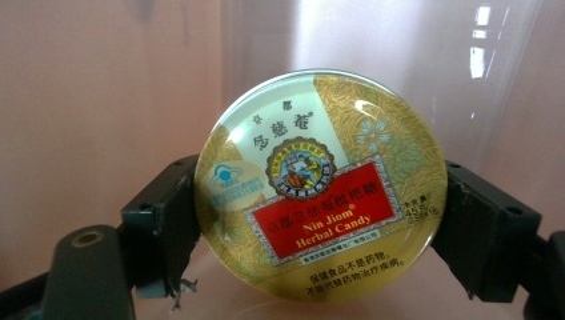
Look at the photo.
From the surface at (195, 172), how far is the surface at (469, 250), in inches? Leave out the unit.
3.0
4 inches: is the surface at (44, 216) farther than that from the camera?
Yep
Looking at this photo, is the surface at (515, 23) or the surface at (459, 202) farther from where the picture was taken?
surface at (515, 23)
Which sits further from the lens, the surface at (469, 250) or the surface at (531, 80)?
surface at (531, 80)
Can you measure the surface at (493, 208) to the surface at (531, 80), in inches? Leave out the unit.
4.3
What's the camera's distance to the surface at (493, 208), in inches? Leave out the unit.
2.6
